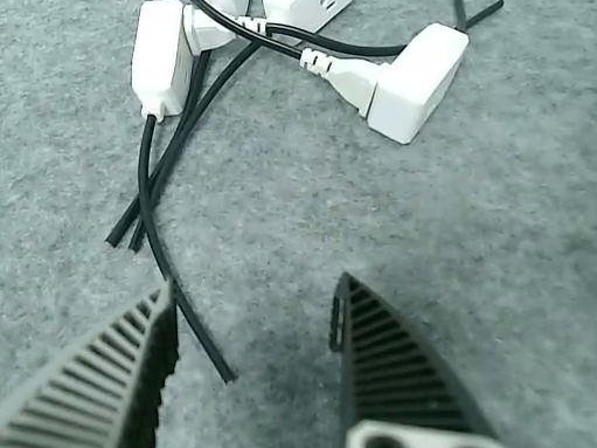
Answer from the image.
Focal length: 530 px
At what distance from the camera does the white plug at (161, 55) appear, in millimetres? 241 mm
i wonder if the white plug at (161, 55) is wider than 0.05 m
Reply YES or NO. NO
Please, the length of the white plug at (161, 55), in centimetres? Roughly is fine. 6 cm
